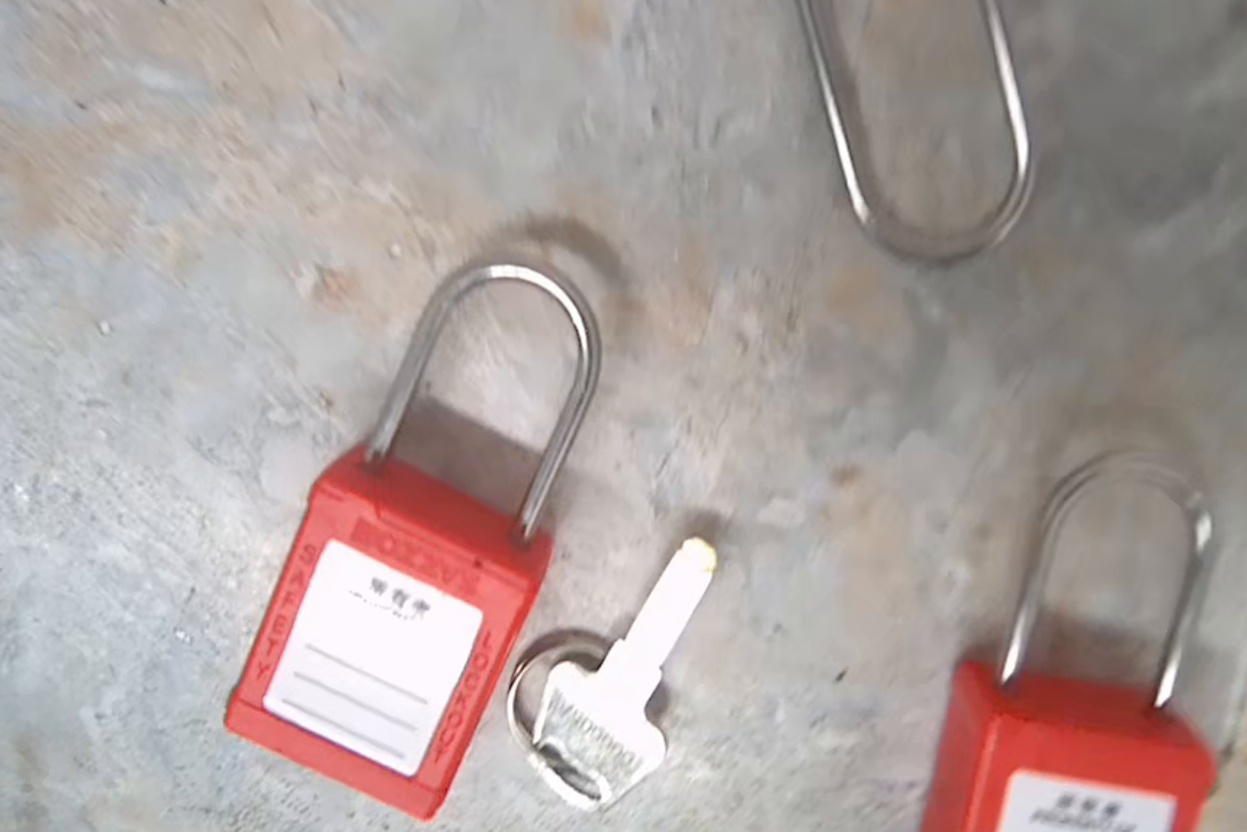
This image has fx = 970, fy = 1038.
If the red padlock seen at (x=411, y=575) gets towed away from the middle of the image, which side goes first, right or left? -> left
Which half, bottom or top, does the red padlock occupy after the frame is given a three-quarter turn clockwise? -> bottom
